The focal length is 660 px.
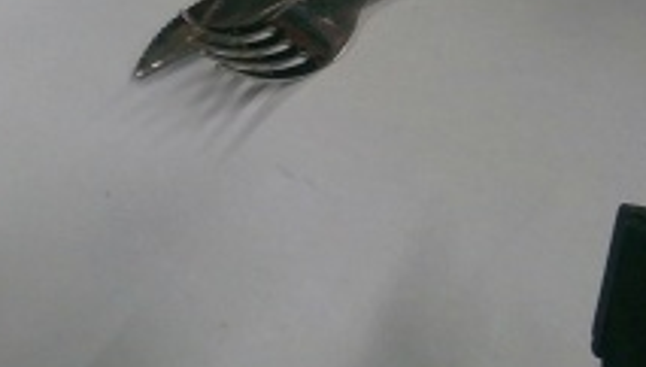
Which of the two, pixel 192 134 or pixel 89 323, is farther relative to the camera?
pixel 192 134

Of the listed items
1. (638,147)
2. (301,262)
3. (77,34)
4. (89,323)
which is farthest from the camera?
(638,147)

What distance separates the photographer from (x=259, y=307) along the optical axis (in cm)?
13.6

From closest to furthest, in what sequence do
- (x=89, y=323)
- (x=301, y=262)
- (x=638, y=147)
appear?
(x=89, y=323) < (x=301, y=262) < (x=638, y=147)

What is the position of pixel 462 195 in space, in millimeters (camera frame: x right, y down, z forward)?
(33, 3, 168)

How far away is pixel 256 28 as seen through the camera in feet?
0.60

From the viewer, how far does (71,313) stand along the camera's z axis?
4.91 inches

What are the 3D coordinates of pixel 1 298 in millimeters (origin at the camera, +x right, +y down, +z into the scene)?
(-64, 23, 123)

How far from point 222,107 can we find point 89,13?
0.162 feet

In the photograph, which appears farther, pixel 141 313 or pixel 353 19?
pixel 353 19

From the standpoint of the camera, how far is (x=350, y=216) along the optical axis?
0.16 m

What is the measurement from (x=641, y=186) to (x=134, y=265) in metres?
0.13

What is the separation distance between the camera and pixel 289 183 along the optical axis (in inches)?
6.20

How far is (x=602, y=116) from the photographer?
198mm

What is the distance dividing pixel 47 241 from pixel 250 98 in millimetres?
65

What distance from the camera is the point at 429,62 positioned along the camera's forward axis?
0.643 feet

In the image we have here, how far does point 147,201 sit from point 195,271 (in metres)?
0.02

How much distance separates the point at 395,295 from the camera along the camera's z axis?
0.481ft

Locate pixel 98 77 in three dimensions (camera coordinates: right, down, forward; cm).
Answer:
(-5.8, -2.7, 16.3)

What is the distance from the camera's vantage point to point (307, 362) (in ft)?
0.43

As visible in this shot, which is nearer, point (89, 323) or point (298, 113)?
point (89, 323)

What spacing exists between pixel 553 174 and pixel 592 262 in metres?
0.03

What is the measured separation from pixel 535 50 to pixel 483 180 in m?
0.06
